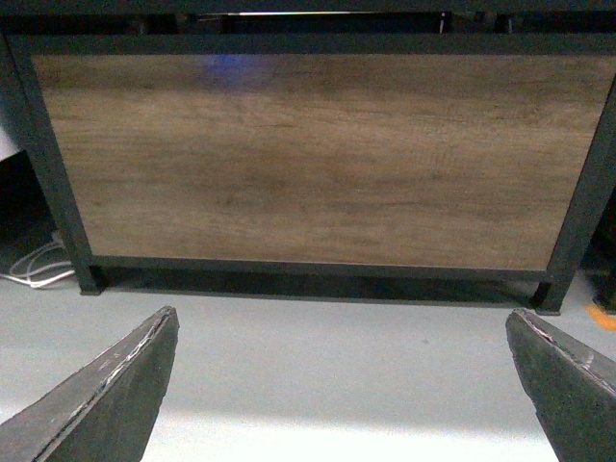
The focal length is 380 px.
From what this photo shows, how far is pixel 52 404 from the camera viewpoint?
6.6 centimetres

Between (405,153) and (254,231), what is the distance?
0.325 metres

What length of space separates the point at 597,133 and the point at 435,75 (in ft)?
0.960

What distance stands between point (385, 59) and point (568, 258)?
0.539m

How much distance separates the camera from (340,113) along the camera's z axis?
2.081 feet

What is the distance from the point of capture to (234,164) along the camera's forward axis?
69.5cm

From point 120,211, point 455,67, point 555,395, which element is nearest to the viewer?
point 555,395

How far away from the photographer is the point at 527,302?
32.99 inches

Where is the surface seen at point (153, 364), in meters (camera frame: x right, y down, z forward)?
(-0.035, 0.029, 0.085)

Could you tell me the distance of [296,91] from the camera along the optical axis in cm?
62.2

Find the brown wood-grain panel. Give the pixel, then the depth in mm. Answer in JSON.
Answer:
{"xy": [308, 155], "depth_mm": 676}

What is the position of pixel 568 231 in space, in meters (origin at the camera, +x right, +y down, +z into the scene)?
(0.498, -0.008, 0.726)

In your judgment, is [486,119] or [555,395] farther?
[486,119]

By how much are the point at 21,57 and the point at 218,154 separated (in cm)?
34.9

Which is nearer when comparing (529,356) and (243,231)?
(529,356)

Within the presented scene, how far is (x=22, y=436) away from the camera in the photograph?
60mm

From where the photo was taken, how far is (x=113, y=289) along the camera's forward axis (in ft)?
2.998

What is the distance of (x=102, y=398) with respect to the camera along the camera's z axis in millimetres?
69
